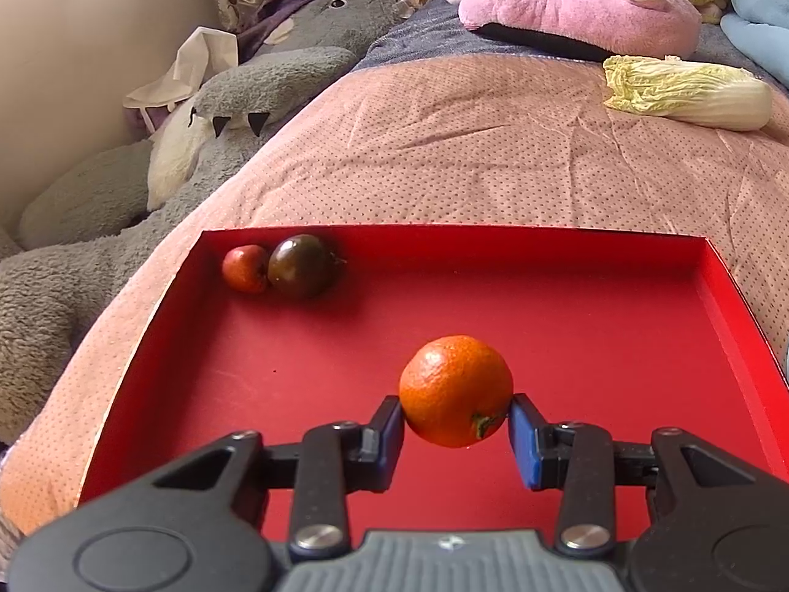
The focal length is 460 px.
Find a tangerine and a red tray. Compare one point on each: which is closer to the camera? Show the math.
Tangerine: at (458, 383), depth: about 13.3 cm
Red tray: at (631, 334), depth: about 25.0 cm
Depths: 13.3 < 25.0
Answer: tangerine
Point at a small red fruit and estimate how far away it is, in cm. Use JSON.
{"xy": [246, 264], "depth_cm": 24.8}
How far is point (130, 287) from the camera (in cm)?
28.8
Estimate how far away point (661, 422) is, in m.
0.210
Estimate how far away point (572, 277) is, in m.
0.278
